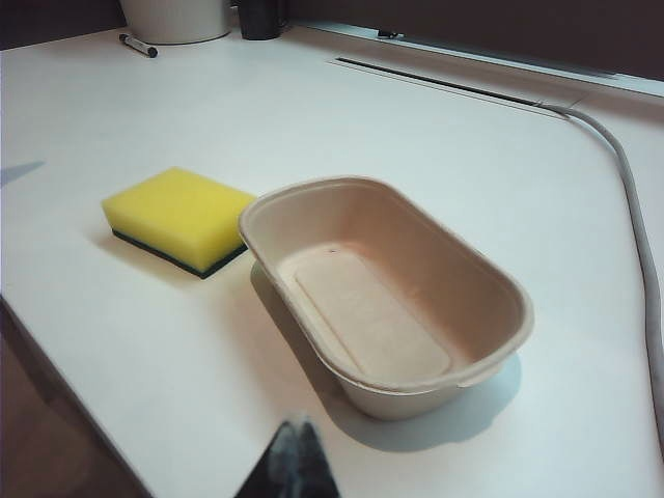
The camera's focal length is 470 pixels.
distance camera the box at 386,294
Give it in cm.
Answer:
31.3
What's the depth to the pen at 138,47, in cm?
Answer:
82.8
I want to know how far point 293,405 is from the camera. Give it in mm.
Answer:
247
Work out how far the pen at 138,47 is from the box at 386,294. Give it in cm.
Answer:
74.5
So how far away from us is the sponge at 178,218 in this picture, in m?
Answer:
0.340
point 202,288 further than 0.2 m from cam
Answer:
Yes.
